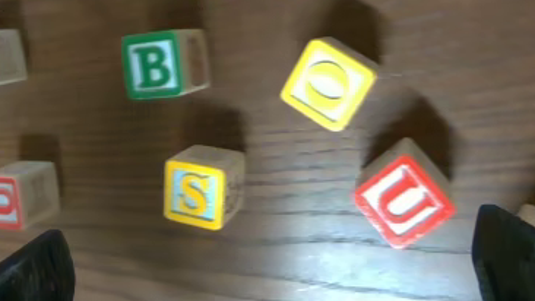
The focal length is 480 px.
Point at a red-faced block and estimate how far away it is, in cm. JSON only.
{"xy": [402, 190], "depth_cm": 19.0}
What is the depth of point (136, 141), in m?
0.26
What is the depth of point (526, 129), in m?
0.20
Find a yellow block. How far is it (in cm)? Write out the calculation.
Pixel: (331, 79)
Endpoints: (307, 116), (349, 49)
Size in the image = √((349 − 307)² + (116 − 49)²) = 79 px
Physical size ≈ 3.2 cm
Distance = focal length × physical size ÷ size in the image = 480 × 3.2 ÷ 79 = 19.4 cm
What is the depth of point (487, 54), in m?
0.20
